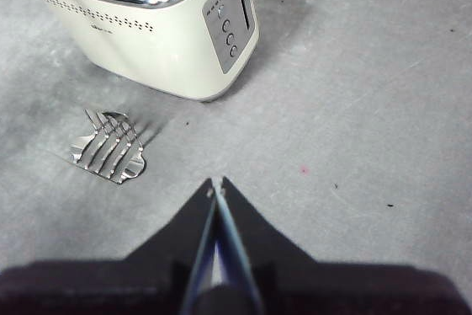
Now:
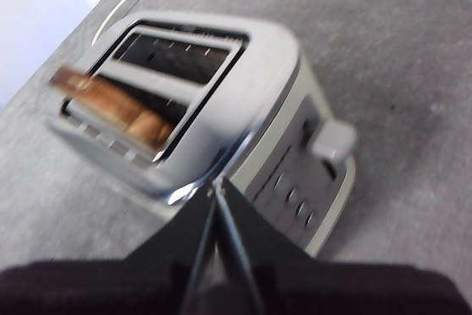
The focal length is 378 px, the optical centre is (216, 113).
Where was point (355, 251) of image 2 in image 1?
[257, 82]
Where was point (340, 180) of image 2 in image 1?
[251, 31]
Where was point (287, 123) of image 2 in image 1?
out of view
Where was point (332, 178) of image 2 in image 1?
[247, 27]
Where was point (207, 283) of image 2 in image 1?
on the gripper
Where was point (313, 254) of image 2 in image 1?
[231, 81]
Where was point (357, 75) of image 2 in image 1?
out of view
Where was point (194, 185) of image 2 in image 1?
out of view
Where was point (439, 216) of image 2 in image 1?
[307, 58]
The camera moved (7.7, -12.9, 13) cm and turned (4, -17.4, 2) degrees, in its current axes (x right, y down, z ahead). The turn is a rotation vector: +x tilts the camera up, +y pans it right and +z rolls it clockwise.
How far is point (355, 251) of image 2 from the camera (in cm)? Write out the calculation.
In image 1: (257, 82)
Lens distortion: small
With the camera's turn undone = (257, 82) rotated by (-4, 17.4, -2) degrees = (380, 104)
Disparity in y = 104 - 251 = -147 px
Pixels from centre = 104 - 113 = -9 px
Depth = (focal length * move down - pixels from centre * move ahead) / disparity = (378 * (-12.9) - (-9) * 13) / (-147) = (-4876.2 - (-117)) / (-147) = -4759.2 / (-147) = 32.4 cm
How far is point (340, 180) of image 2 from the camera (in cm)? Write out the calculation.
In image 1: (251, 31)
Lens distortion: small
With the camera's turn undone = (251, 31) rotated by (-4, 17.4, -2) degrees = (370, 50)
Disparity in y = 50 - 180 = -130 px
Pixels from centre = 50 - 113 = -63 px
Depth = (focal length * move down - pixels from centre * move ahead) / disparity = (378 * (-12.9) - (-63) * 13) / (-130) = (-4876.2 - (-819)) / (-130) = -4057.2 / (-130) = 31.2 cm
